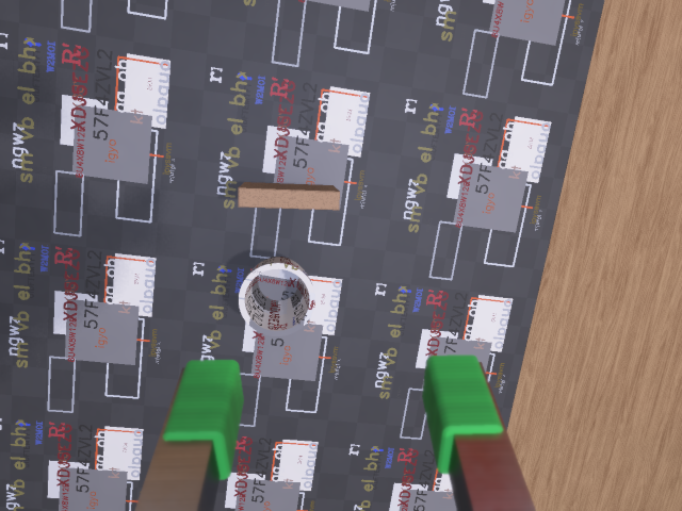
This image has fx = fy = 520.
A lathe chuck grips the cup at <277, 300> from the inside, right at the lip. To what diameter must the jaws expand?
About 0.051 m.
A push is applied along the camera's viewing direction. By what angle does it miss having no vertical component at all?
About 76°.
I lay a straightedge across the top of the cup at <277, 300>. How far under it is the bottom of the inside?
About 0.058 m.
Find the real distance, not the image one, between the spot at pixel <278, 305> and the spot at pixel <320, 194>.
About 0.119 m.
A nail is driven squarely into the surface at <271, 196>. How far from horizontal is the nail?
About 90°.
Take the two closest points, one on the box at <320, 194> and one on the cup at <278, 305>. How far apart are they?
About 0.042 m.
